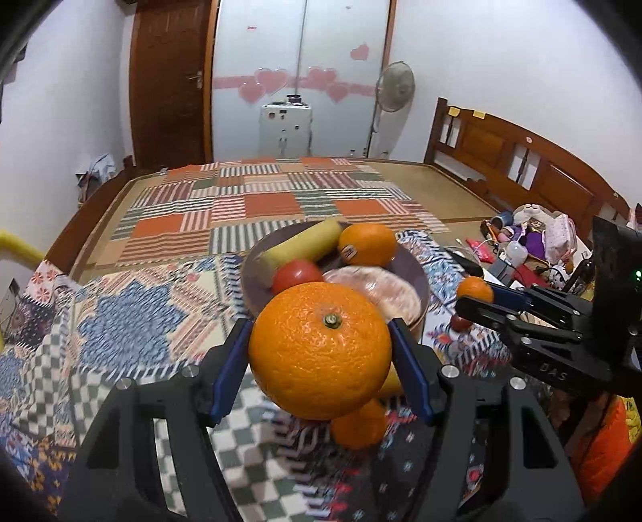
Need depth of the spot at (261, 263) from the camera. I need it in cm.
The camera is 23.2 cm from the spot at (261, 263).
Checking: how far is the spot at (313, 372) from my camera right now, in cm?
8.1 cm from the camera.
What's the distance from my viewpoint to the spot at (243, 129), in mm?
1772 mm.
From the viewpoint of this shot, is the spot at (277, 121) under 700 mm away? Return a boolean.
False
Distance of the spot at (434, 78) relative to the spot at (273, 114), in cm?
Estimated: 121.2 cm.
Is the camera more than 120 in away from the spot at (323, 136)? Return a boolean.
False
